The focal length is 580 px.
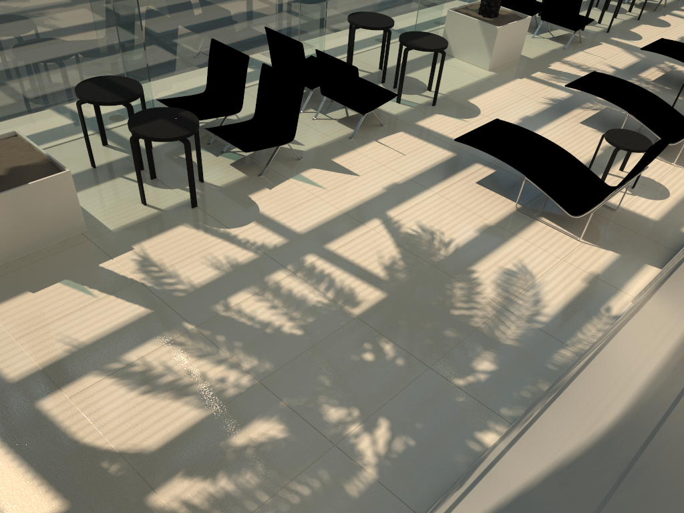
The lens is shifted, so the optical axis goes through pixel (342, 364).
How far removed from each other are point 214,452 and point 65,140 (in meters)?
4.82

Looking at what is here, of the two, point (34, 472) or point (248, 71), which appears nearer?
point (34, 472)

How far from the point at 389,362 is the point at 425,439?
0.80 m

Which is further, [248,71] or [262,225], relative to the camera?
[248,71]

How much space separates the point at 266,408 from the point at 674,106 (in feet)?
28.5

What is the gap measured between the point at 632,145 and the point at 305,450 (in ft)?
18.3

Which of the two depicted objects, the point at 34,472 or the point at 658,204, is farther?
the point at 658,204

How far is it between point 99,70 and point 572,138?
6.11m

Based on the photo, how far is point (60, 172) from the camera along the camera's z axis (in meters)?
5.27

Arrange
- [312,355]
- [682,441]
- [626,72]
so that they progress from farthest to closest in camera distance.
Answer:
[626,72] → [312,355] → [682,441]

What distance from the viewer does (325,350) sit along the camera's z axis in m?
4.85

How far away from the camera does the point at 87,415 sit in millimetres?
4201

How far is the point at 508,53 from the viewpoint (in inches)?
381

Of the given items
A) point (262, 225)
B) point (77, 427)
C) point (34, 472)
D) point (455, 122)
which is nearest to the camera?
point (34, 472)

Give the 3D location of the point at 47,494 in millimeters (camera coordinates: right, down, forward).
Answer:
(-1900, 836, 3753)

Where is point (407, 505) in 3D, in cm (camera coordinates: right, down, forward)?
(44, 94, 392)

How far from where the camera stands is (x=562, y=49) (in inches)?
416

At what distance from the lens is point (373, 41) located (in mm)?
9656

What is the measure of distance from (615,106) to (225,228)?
6.69 m

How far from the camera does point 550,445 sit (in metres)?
0.75

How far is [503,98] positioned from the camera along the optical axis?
8784 mm

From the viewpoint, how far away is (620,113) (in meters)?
8.76

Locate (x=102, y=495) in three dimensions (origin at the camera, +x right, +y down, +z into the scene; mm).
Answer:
(-1553, 850, 3778)
